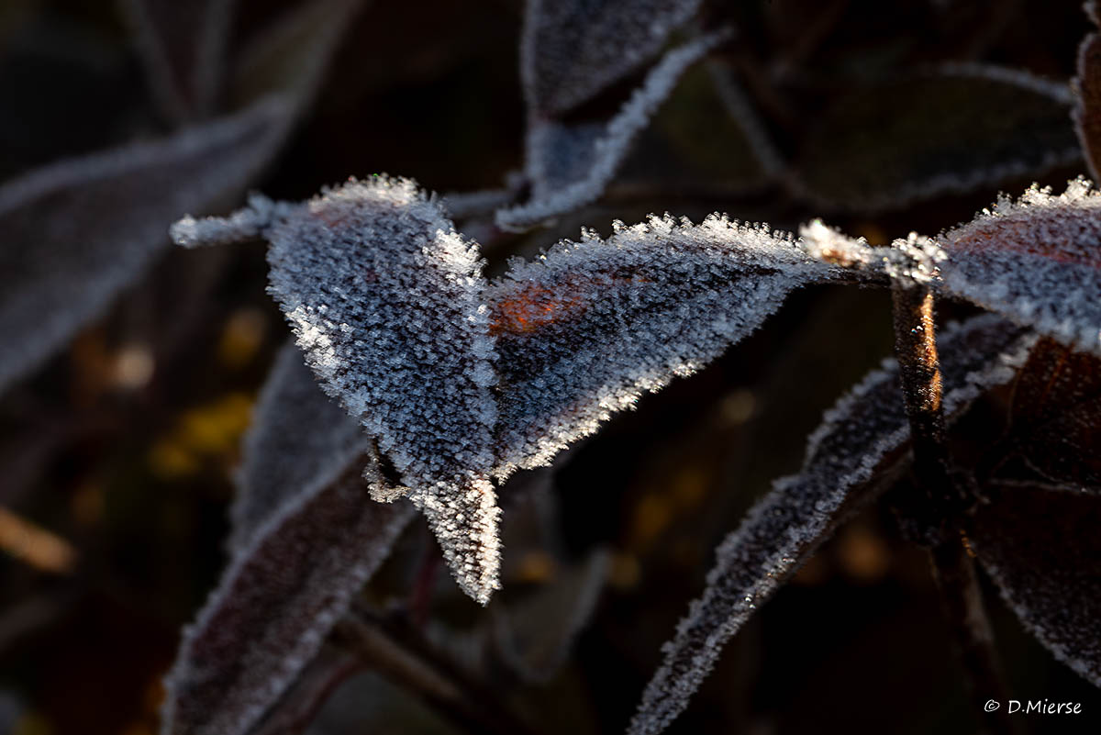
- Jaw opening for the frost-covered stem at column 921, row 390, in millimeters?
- The frost-covered stem at column 921, row 390 is roughly 3 millimeters across.
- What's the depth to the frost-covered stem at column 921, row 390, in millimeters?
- The distance from the camera to the frost-covered stem at column 921, row 390 is 150 millimeters.
